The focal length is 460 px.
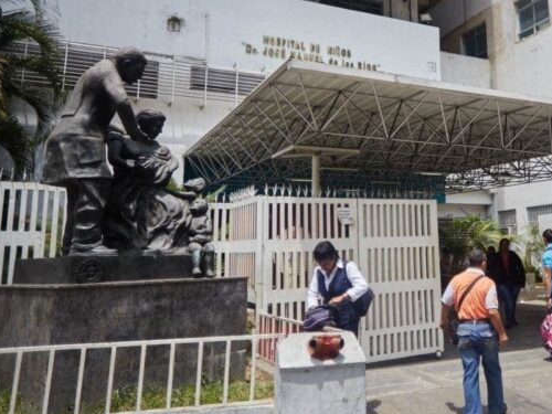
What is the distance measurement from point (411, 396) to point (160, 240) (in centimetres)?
300

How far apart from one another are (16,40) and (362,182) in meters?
10.9

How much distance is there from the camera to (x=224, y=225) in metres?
7.45

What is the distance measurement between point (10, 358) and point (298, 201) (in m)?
3.48

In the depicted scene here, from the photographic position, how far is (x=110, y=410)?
370 centimetres

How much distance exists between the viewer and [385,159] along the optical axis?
13705 mm

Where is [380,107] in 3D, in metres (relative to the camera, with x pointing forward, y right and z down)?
(8.63, 1.98, -1.89)

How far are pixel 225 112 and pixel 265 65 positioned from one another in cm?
225

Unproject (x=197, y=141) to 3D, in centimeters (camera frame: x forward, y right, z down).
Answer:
(1313, -216, -181)

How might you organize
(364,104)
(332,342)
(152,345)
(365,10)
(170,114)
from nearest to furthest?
(332,342)
(152,345)
(364,104)
(170,114)
(365,10)

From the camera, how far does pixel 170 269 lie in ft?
14.4

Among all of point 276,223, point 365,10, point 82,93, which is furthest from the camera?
point 365,10

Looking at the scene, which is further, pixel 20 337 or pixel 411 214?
pixel 411 214

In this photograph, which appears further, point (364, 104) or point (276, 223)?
point (364, 104)

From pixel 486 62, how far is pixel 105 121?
20.2 m

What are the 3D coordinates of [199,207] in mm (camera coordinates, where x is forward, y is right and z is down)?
(4939, -792, 0)

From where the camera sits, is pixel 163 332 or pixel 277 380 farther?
pixel 163 332

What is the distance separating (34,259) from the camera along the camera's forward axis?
4.57m

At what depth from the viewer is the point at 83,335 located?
3.82 meters

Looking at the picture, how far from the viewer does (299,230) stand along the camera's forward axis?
608 centimetres

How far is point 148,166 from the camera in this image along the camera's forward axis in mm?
4535

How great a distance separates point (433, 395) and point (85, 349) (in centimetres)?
338

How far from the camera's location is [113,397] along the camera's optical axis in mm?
3779
